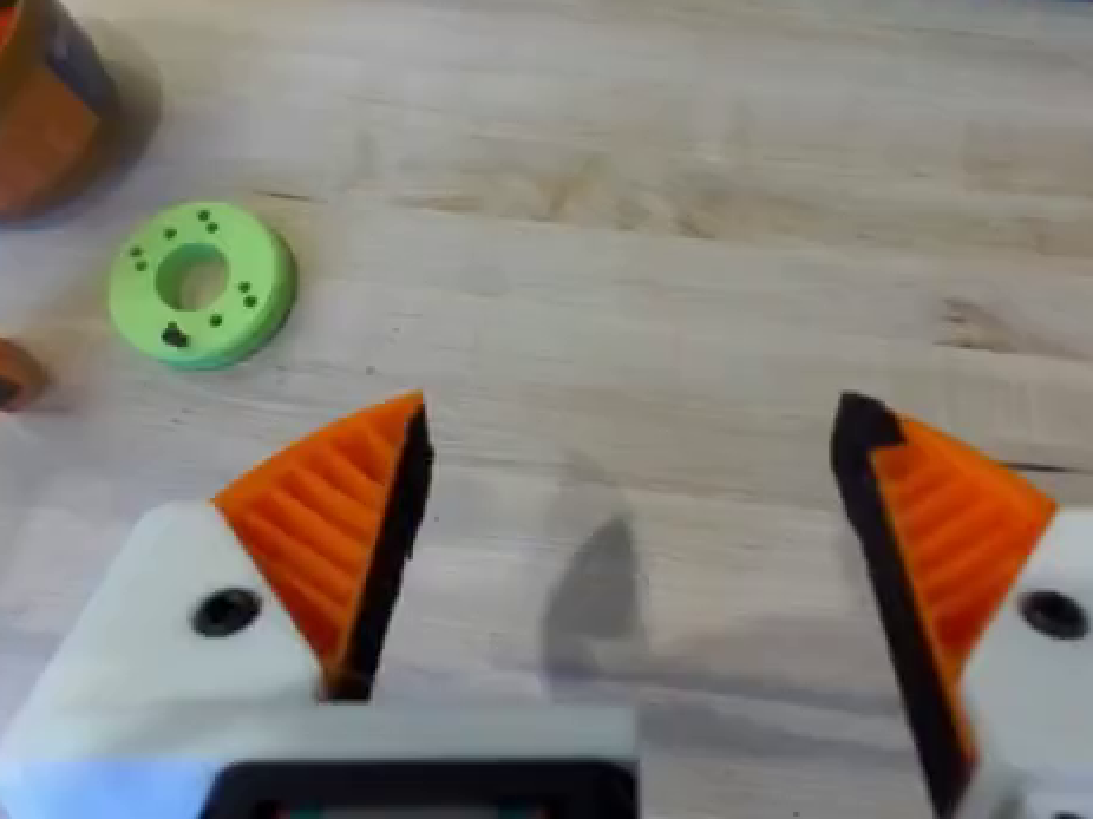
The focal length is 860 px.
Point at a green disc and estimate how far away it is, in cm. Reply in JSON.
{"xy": [204, 336], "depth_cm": 42.8}
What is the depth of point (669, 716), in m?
0.389
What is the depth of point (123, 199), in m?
0.473
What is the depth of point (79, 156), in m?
0.453
